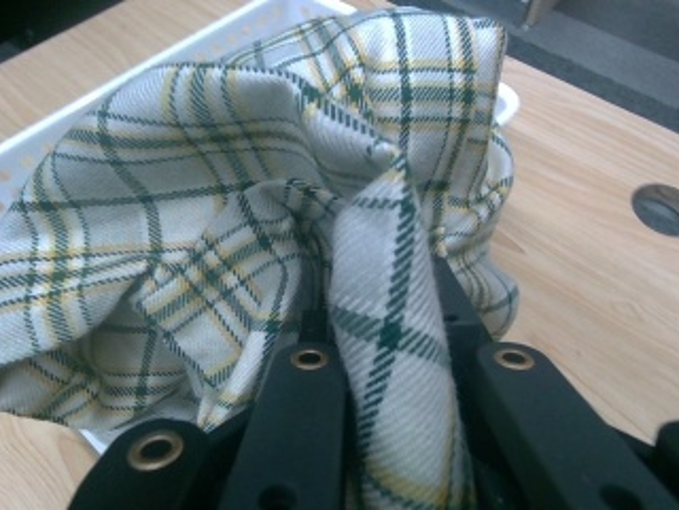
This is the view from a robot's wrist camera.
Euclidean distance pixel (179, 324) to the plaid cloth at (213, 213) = 1 in
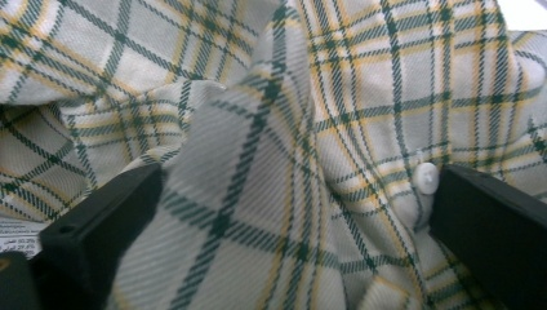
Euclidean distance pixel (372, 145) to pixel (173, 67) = 3 in
